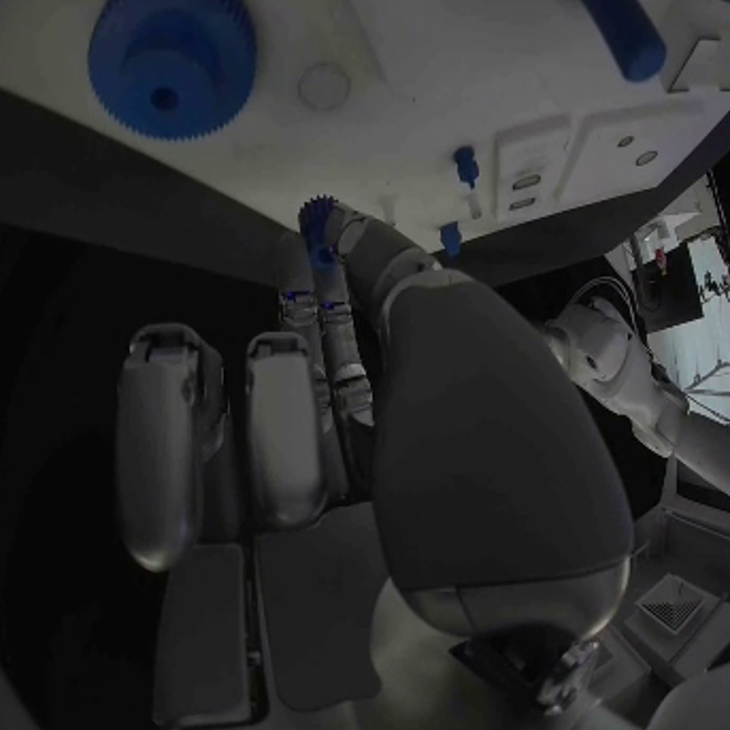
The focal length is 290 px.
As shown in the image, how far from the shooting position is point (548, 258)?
0.457m

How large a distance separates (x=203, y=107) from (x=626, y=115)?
24.0 centimetres

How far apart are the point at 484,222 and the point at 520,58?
0.654 ft

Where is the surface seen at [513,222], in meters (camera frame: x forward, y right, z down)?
(0.276, 0.166, -0.127)

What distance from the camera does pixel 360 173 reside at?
165 mm

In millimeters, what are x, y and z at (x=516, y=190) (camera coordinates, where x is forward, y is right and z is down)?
(194, 121, -113)

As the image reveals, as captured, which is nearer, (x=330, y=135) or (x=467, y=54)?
(x=467, y=54)

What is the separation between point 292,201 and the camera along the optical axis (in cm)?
18.0

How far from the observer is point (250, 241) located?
220 millimetres

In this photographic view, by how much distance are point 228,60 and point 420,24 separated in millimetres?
66

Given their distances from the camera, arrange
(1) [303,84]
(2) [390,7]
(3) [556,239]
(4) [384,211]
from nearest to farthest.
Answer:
(2) [390,7], (1) [303,84], (4) [384,211], (3) [556,239]

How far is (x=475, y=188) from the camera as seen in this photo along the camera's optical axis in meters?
0.200

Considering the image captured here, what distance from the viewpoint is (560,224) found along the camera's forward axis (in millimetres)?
305

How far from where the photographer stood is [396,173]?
0.170 metres

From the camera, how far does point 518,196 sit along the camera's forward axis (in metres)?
0.205

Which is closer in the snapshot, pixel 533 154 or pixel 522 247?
pixel 533 154

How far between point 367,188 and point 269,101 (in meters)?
0.093

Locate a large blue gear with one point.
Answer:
(171, 45)
